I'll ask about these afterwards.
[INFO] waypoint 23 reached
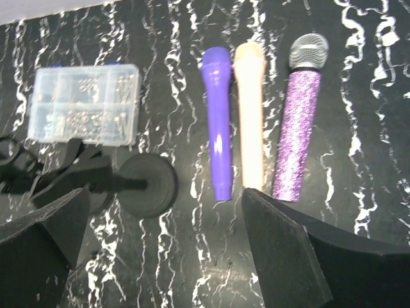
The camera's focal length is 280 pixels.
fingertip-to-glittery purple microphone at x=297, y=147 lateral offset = right: 18 cm
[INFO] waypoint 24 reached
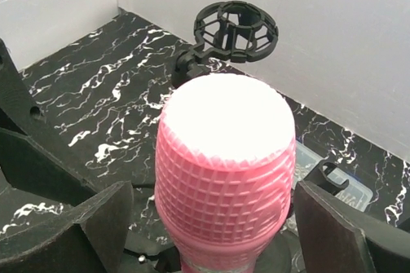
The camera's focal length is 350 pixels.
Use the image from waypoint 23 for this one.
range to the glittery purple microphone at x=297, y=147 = 38 cm
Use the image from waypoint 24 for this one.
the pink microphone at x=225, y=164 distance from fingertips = 6 cm
